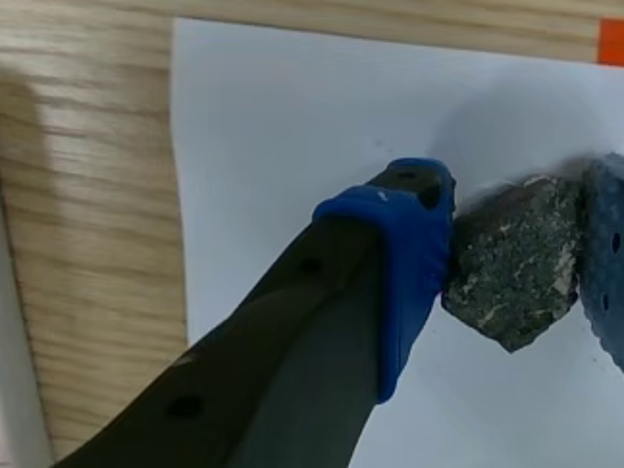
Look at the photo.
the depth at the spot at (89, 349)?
15.1 cm
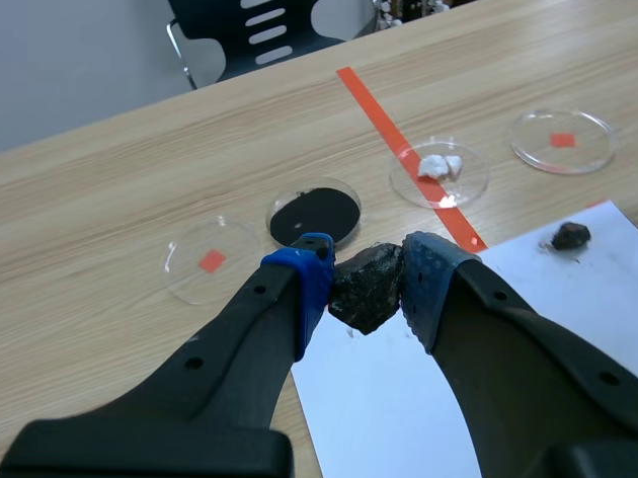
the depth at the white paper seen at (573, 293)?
29.1 cm
